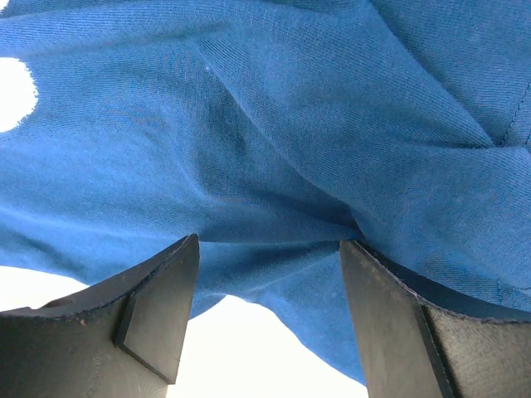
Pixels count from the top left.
Query: Can you confirm the jaws are lined up with the blue shirt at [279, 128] to within 30 mm? True or false?
Result: False.
Query: Along the gripper's pointing direction, how far is the fingertip plane from the blue shirt? Answer in mm.
Result: 20
